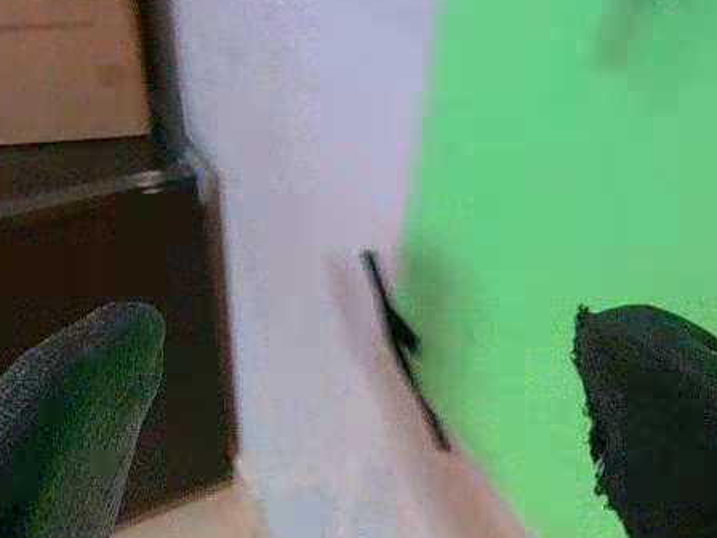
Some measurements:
straight-line distance the surface at [56, 501] to the surface at [468, 490] - 0.312 m
straight-line distance the surface at [48, 489] to the surface at [183, 60] - 0.630 m
straight-line distance the surface at [10, 385] to the surface at [634, 449] - 0.078 m
